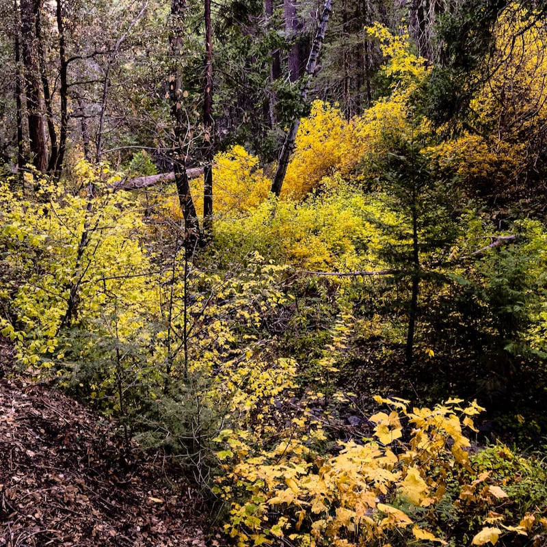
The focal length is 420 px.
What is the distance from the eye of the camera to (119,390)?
11.9ft

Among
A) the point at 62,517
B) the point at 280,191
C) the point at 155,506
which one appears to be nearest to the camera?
the point at 62,517

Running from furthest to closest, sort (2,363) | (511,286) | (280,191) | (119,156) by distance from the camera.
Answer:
(280,191) → (119,156) → (511,286) → (2,363)

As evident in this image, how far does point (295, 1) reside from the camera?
21203mm

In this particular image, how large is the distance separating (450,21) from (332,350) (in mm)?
6306

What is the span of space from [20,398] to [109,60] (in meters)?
4.14

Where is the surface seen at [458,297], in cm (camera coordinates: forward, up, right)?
(531, -31, 236)

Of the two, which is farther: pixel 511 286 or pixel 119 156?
pixel 119 156

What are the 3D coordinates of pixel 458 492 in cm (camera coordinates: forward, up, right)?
(374, -197, 166)

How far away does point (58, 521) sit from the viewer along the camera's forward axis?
263cm

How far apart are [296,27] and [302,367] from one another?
669 inches

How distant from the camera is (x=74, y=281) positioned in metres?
4.36

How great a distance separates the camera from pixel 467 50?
6074mm

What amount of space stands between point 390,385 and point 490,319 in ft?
5.49

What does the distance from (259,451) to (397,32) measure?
1589 cm

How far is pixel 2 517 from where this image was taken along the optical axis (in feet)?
8.15

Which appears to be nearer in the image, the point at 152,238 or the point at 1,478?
the point at 1,478

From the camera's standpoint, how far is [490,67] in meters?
5.48

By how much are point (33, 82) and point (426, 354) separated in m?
9.16

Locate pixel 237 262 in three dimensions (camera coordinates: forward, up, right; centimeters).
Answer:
(742, 19, -64)

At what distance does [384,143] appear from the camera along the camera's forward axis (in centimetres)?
605

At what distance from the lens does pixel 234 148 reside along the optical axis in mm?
11297

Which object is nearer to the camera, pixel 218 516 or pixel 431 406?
pixel 218 516
